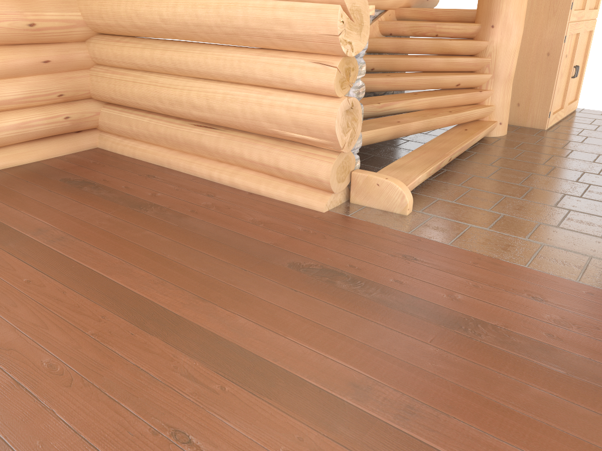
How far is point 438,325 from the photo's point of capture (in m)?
2.71

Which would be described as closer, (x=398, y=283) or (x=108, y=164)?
(x=398, y=283)

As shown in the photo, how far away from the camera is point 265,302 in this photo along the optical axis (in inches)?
114

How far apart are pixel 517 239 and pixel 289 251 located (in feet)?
5.32

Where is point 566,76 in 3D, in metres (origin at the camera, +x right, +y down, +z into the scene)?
(3.63, -2.05, 7.13)

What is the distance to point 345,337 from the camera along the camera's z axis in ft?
8.55

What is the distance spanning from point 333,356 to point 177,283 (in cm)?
110

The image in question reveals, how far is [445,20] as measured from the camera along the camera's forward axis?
646cm

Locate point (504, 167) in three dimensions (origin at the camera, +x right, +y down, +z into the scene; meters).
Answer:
(2.06, -0.59, 5.28)

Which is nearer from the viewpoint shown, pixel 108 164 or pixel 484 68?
pixel 108 164

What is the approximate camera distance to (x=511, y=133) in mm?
6629

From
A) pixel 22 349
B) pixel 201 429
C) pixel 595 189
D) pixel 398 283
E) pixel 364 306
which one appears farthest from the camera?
pixel 595 189

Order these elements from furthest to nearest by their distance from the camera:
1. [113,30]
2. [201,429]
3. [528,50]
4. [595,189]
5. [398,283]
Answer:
[528,50] → [113,30] → [595,189] → [398,283] → [201,429]

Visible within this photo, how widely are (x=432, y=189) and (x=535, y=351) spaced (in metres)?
2.32

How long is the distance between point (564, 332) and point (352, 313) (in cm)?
108

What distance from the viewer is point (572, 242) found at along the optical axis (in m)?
3.67

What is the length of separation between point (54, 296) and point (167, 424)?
127cm

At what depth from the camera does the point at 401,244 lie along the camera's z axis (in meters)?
3.60

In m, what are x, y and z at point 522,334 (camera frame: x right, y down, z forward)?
(1.13, 0.55, 2.65)

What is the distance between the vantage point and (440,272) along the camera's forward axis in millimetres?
3233

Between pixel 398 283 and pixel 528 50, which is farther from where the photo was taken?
pixel 528 50

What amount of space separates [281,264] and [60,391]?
1.48 meters

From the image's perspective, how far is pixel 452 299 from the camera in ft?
9.66
